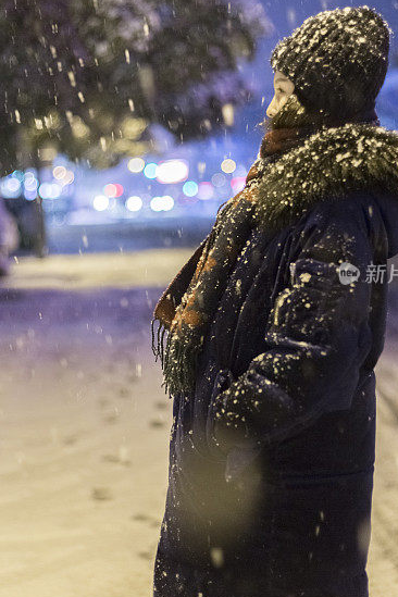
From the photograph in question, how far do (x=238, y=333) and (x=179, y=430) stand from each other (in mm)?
332

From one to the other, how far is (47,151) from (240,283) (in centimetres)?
2384

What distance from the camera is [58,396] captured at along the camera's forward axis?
306 inches

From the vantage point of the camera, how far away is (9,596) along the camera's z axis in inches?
153

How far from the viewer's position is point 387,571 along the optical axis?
4056mm

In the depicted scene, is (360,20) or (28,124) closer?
(360,20)

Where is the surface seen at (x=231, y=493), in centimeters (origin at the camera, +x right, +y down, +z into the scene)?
(7, 44, 209)

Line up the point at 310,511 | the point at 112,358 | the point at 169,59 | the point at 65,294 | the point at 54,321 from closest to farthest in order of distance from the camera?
the point at 310,511 → the point at 112,358 → the point at 54,321 → the point at 65,294 → the point at 169,59

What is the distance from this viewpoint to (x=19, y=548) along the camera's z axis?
4.38 meters

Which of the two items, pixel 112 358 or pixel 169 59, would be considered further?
pixel 169 59

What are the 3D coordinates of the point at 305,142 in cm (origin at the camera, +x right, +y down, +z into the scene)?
(24, -36, 208)

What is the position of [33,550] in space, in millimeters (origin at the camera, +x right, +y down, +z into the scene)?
(-778, 1183, 4347)

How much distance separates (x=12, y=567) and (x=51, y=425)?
8.48 ft

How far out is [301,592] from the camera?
2059mm

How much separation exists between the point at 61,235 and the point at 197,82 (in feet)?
70.4

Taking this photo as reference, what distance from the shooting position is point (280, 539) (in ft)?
6.80

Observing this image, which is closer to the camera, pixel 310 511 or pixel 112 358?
pixel 310 511

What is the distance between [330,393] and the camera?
1.90 m

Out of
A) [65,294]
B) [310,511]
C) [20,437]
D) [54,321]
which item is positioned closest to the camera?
[310,511]

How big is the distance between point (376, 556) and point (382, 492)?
913 millimetres

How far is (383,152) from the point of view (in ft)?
6.53

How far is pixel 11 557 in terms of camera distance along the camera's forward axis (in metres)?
4.28

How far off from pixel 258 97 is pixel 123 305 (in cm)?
2321
